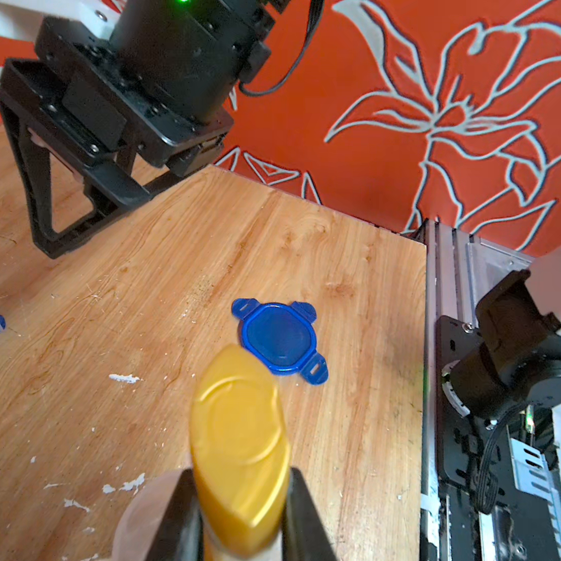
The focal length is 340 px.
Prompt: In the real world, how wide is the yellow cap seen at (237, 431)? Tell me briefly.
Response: Probably around 0.9 inches.

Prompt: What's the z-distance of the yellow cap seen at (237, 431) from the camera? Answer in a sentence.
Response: The camera is 3.3 inches from the yellow cap seen at (237, 431).

